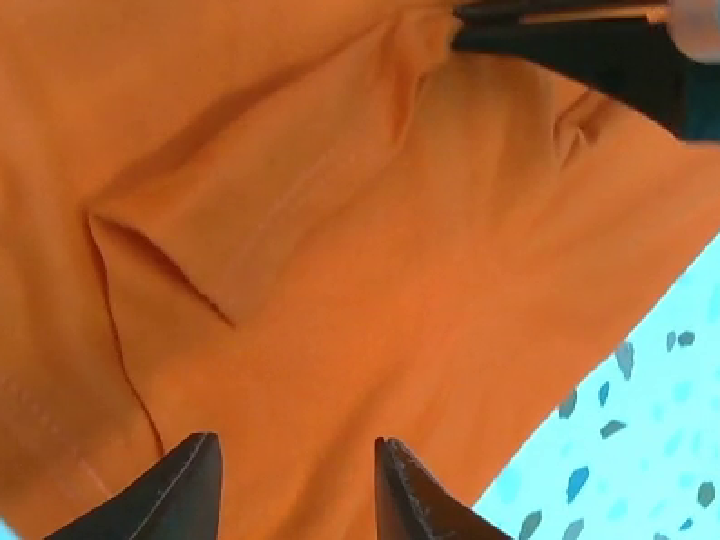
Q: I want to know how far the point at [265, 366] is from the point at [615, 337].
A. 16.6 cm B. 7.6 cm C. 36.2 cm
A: A.
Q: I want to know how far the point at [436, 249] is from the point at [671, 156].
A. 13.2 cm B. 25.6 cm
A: A.
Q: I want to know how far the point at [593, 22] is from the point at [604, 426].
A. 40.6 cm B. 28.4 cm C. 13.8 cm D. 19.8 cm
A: D.
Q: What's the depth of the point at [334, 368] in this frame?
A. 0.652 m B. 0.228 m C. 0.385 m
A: B.
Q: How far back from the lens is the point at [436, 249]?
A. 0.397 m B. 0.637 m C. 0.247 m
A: C.
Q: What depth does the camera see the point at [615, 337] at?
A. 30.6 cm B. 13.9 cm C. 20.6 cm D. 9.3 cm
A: A.
